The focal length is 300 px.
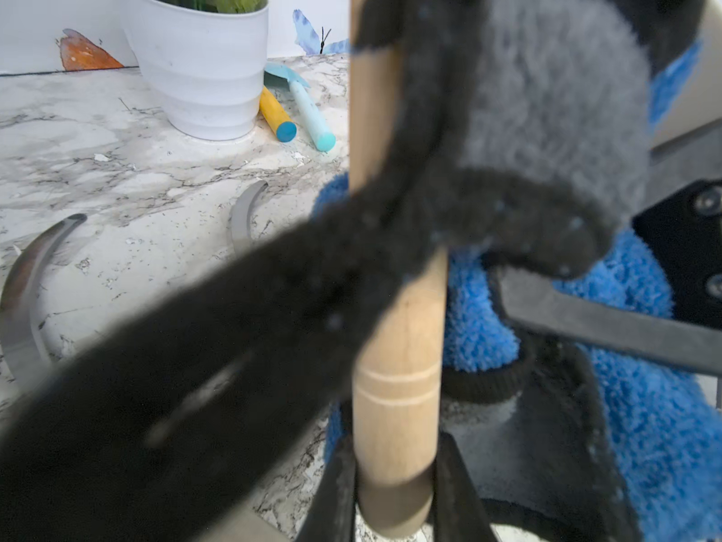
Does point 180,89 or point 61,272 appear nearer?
point 61,272

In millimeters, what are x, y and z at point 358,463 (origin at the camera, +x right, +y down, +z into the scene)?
(0, 46, 76)

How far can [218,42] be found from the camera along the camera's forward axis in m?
0.267

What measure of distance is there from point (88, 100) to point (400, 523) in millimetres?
455

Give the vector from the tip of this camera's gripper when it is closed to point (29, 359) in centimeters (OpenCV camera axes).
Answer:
(-20.4, -0.3, 10.2)

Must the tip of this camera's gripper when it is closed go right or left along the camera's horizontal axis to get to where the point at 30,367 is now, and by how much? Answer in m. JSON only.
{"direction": "left", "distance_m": 0.201}

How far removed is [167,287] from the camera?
0.240 m

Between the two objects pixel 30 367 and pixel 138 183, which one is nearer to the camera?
pixel 30 367

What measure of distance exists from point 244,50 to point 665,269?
336 millimetres

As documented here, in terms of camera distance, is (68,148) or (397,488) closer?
(397,488)

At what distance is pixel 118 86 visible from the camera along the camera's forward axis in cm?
36.7

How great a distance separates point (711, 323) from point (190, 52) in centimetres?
35.1

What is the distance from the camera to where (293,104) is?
0.423 m

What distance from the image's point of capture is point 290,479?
0.601 ft

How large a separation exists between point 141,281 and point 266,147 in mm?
194

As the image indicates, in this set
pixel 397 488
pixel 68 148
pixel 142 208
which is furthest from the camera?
pixel 68 148

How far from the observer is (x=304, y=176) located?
0.347 metres

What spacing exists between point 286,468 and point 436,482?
139 millimetres

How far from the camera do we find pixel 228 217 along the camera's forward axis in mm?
290

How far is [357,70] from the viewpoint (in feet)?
0.175

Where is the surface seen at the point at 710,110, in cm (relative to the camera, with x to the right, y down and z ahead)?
(9.7, -4.2, 7.8)

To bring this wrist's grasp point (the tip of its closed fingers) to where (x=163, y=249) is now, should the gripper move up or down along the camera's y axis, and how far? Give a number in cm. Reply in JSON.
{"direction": "up", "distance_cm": 6.8}

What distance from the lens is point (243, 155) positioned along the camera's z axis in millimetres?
344

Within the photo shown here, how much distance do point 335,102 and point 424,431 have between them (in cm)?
47.4

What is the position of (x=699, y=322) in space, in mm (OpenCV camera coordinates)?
(84, 12, 69)

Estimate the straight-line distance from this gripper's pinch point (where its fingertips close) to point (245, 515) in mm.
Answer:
126

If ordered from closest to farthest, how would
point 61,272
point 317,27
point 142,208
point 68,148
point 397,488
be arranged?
1. point 397,488
2. point 61,272
3. point 142,208
4. point 68,148
5. point 317,27
